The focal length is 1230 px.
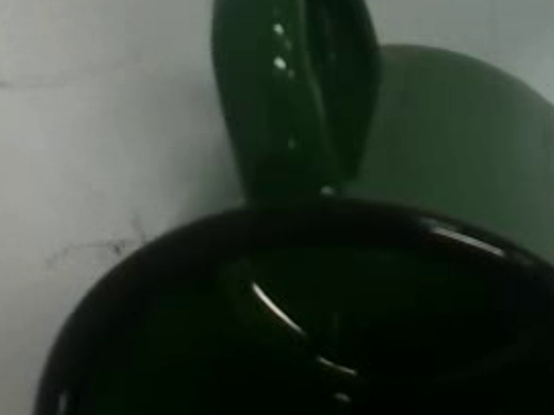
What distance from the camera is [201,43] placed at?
0.938 feet

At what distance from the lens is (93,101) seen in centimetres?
29.4

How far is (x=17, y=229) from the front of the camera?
0.31 metres

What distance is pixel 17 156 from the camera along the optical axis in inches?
11.85

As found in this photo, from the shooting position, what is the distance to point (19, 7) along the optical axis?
292 millimetres

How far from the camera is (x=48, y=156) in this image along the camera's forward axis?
0.30 m

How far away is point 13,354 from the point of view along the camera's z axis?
31.4cm

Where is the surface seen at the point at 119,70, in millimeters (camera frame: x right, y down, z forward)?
(-36, -32, 291)

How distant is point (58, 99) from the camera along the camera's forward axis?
296mm

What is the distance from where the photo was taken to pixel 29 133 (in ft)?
0.98
